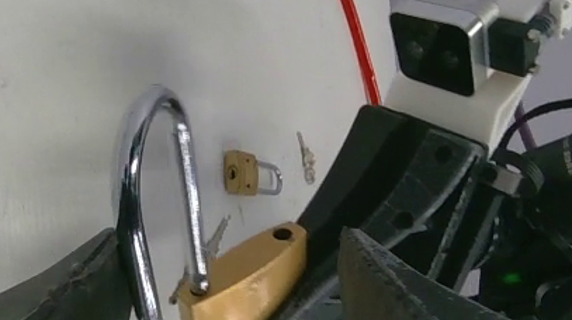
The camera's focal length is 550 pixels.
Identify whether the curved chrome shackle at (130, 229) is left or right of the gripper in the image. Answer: left
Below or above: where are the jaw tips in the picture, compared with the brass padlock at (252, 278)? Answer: above
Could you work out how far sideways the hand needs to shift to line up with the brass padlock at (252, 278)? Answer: right by 0.6 centimetres
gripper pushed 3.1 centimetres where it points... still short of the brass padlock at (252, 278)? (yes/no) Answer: no
